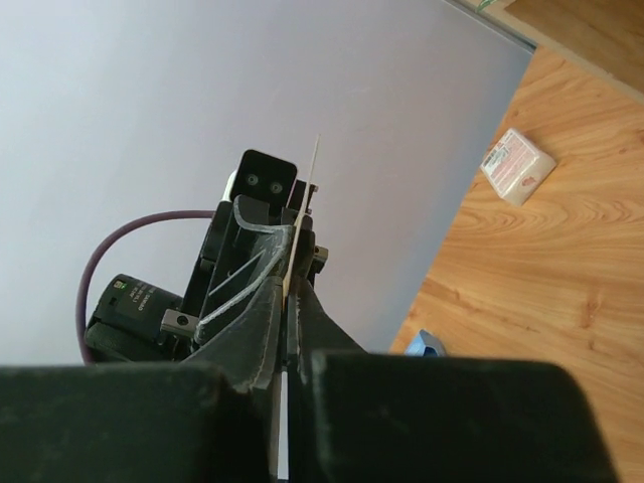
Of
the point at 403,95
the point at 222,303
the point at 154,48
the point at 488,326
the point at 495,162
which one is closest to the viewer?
the point at 222,303

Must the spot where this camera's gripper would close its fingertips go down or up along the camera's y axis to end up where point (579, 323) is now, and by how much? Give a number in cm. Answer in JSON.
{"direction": "down", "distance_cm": 5.6}

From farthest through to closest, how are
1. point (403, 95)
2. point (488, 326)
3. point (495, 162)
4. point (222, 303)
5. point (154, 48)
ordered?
point (403, 95)
point (154, 48)
point (495, 162)
point (488, 326)
point (222, 303)

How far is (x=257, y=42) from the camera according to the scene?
0.695m

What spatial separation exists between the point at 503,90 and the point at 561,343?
0.517 meters

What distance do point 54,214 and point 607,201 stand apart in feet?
2.426

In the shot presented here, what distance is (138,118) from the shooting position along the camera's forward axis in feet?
2.201

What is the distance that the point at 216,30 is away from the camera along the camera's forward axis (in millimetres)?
683

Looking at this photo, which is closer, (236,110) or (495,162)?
(495,162)

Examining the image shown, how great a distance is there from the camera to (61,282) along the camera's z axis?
2.195 feet

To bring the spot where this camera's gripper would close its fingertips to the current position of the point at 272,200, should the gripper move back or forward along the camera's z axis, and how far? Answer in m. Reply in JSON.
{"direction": "forward", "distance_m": 0.156}

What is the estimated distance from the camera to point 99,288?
26.72 inches

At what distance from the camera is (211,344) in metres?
0.088

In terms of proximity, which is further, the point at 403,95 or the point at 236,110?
the point at 403,95

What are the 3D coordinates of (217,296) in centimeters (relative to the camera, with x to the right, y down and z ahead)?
(-5.3, 2.8, 21.7)

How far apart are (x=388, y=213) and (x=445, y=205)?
0.101 m

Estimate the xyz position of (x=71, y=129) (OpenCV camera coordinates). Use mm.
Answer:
(-400, -180, 654)

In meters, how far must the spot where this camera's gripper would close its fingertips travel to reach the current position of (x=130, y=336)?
0.176

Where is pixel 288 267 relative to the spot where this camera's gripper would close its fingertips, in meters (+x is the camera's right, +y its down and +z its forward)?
(0.006, -0.008, 0.011)

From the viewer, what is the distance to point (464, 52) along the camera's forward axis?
0.756 metres

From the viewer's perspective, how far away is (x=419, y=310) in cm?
67.9

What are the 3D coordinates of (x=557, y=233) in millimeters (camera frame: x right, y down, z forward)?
(250, -8, 480)

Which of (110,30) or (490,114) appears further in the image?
(490,114)

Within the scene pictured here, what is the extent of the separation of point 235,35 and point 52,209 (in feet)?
1.344

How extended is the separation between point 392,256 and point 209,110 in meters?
0.393

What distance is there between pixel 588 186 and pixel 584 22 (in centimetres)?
18.3

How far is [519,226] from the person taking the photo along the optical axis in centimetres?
54.6
